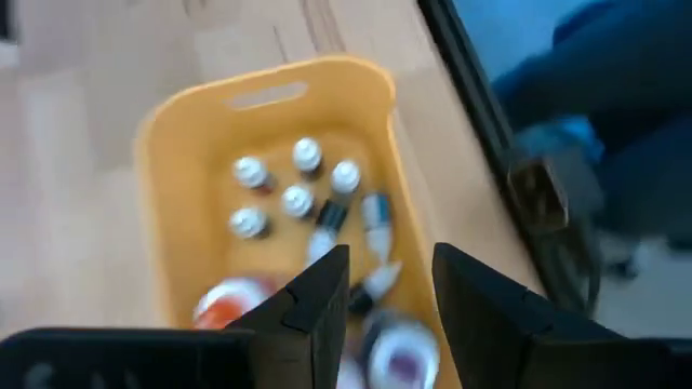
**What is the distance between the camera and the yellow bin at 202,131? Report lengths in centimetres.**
Roughly 21.8 cm.

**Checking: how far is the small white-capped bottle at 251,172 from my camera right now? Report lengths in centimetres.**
Roughly 21.9 cm.

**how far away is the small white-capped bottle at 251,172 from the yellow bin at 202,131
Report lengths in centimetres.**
Roughly 4.0 cm.

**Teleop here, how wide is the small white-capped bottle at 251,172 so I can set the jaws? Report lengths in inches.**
Roughly 0.7 in.

